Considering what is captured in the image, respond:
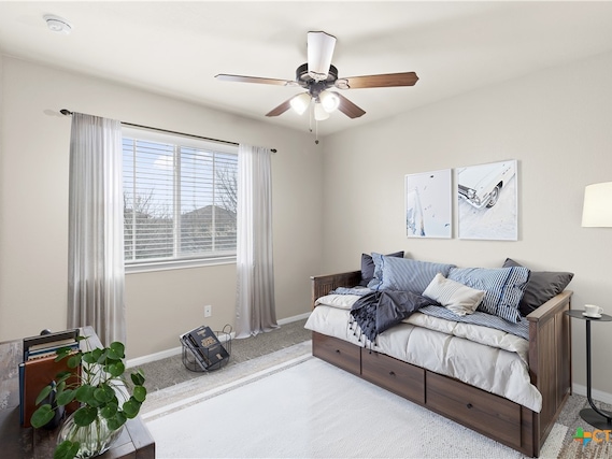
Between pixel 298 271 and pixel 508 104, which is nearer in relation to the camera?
pixel 508 104

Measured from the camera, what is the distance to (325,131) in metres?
4.41

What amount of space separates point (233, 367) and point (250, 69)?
256cm

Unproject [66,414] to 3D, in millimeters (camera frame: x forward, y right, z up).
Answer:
(1179, -827, -640)

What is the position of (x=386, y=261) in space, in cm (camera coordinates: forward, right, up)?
(329, 82, -33)

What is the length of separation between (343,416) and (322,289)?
1244 mm

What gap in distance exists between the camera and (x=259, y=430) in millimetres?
2099

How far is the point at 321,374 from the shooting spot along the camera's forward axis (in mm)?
2801

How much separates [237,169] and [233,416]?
2.56 metres

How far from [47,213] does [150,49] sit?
1.50 m

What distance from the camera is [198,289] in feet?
11.6

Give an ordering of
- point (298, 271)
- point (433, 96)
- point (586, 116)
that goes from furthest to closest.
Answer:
point (298, 271)
point (433, 96)
point (586, 116)

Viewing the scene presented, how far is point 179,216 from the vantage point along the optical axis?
3.50 m

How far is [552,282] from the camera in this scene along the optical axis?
2.32 meters

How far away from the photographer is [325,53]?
2046 mm

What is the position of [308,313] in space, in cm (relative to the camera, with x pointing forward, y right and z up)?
(451, 4, -115)

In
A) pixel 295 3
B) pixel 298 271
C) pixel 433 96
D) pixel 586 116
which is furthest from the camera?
pixel 298 271

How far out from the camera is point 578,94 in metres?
2.43

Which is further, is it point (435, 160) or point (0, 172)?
point (435, 160)

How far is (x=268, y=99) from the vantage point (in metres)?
3.31

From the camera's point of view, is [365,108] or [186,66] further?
[365,108]

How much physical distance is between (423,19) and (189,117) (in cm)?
238

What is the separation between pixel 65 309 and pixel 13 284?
39 cm
